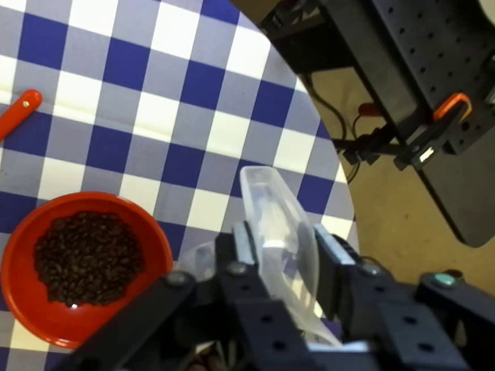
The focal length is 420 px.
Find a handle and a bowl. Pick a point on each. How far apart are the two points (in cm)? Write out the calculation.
Handle: at (29, 101), depth ≈ 40.9 cm
Bowl: at (64, 324), depth ≈ 44.1 cm
Offset in the image plane ≈ 23.1 cm
Depth offset = 44.1 - 40.9 = 3.2 cm
Straight-line distance = sqrt(offset in the image plane^2 + depth offset^2) = sqrt(23.1^2 + 3.2^2) = 23.3 cm
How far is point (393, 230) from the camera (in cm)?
145.5
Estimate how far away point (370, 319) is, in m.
0.108
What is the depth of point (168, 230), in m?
0.475
